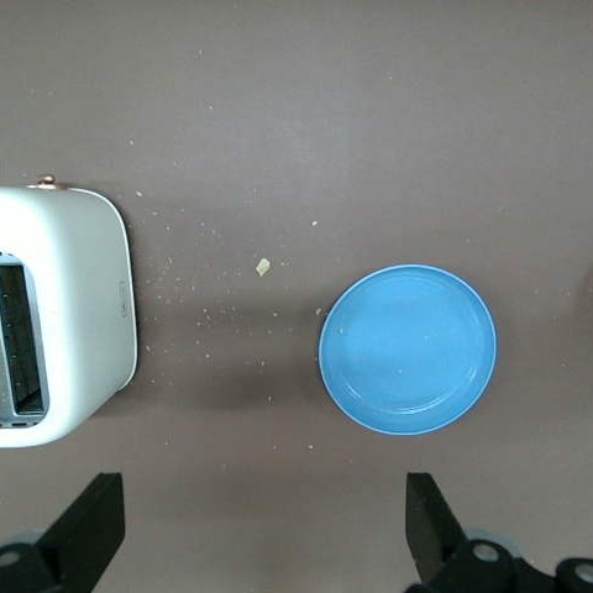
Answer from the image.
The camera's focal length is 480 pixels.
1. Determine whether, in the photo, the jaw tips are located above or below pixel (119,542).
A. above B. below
A
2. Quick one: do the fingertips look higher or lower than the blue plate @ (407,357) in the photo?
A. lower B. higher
A
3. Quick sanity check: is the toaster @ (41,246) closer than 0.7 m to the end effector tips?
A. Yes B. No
A
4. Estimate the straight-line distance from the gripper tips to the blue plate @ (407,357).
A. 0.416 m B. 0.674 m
A
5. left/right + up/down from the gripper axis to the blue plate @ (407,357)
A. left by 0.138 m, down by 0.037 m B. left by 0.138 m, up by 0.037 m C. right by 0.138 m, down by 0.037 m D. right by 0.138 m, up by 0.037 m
C
